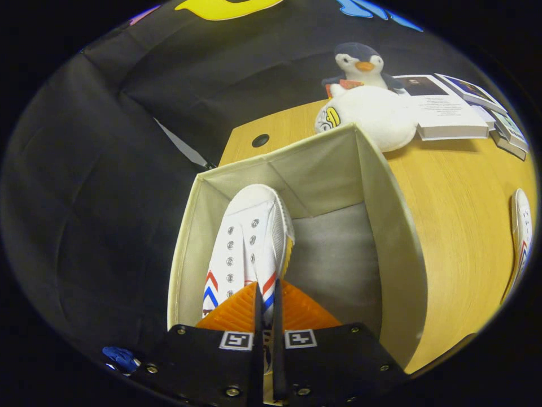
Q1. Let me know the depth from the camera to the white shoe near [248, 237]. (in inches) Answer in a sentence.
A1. The camera sees the white shoe near [248, 237] at a depth of 6.2 inches.

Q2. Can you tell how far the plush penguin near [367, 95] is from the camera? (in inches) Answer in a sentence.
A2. Seen from the camera, the plush penguin near [367, 95] lies at a depth of 8.8 inches.

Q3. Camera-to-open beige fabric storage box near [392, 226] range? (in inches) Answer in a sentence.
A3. The open beige fabric storage box near [392, 226] sits 5.0 inches from the camera.

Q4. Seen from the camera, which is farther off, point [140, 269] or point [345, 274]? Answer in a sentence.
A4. Comparing point [140, 269] with point [345, 274], the object at greater depth is point [140, 269].

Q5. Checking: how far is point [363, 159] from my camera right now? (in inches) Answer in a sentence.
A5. The picture puts point [363, 159] at a depth of 6.4 inches.

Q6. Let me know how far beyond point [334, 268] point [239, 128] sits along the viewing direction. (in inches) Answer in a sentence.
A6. Compared with point [334, 268], point [239, 128] is farther from the lens by 16.0 inches.

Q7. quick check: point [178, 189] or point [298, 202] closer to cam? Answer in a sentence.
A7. Between point [178, 189] and point [298, 202], the one closer to the camera is point [298, 202].

